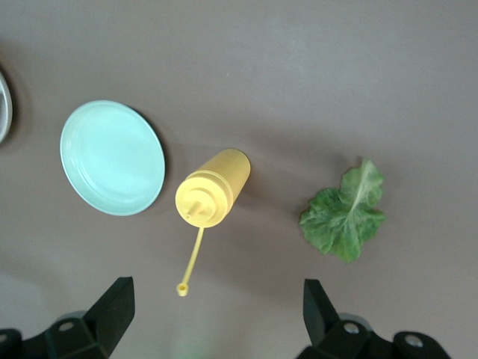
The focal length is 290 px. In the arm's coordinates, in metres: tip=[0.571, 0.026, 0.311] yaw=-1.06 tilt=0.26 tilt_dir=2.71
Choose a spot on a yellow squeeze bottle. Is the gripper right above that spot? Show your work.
Yellow squeeze bottle: at (206, 196)
Going straight down, the gripper lands at: (273, 166)
Gap right in the image ≈ -0.055 m
Gap up in the image ≈ 0.004 m
Image right, in the arm's axes = (cos(yaw), sin(yaw)) = (cos(-1.06), sin(-1.06)) = (0.489, -0.872)
Image up, in the arm's axes = (-sin(yaw), cos(yaw)) = (0.872, 0.489)
Move = gap right × image right + gap up × image up = -0.055 × (0.489, -0.872) + 0.004 × (0.872, 0.489) = (-0.023, 0.050) m
New position = tip + move = (0.571, 0.026) + (-0.023, 0.050) = (0.548, 0.076) m
Distance to move = √((-0.023)² + 0.050²) = 0.055 m
Lined up (within 0.02 m)? 0.055 ≥ 0.02, so no
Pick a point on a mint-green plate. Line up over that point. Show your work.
Mint-green plate: at (112, 153)
Going straight down, the gripper lands at: (273, 166)
Gap right in the image ≈ -0.281 m
Gap up in the image ≈ 0.016 m
Image right, in the arm's axes = (cos(yaw), sin(yaw)) = (cos(-1.06), sin(-1.06)) = (0.489, -0.872)
Image up, in the arm's axes = (-sin(yaw), cos(yaw)) = (0.872, 0.489)
Move = gap right × image right + gap up × image up = -0.281 × (0.489, -0.872) + 0.016 × (0.872, 0.489) = (-0.123, 0.253) m
New position = tip + move = (0.571, 0.026) + (-0.123, 0.253) = (0.448, 0.279) m
Distance to move = √((-0.123)² + 0.253²) = 0.281 m
Already lined up (within 0.02 m)? 0.281 ≥ 0.02, so no
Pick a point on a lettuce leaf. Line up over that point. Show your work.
Lettuce leaf: at (340, 220)
Going straight down, the gripper lands at: (273, 166)
Gap right in the image ≈ 0.107 m
Gap up in the image ≈ -0.078 m
Image right, in the arm's axes = (cos(yaw), sin(yaw)) = (cos(-1.06), sin(-1.06)) = (0.489, -0.872)
Image up, in the arm's axes = (-sin(yaw), cos(yaw)) = (0.872, 0.489)
Move = gap right × image right + gap up × image up = 0.107 × (0.489, -0.872) + (-0.078) × (0.872, 0.489) = (-0.016, -0.131) m
New position = tip + move = (0.571, 0.026) + (-0.016, -0.131) = (0.555, -0.105) m
Distance to move = √((-0.016)² + (-0.131)²) = 0.132 m
Already lined up (within 0.02 m)? 0.132 ≥ 0.02, so no
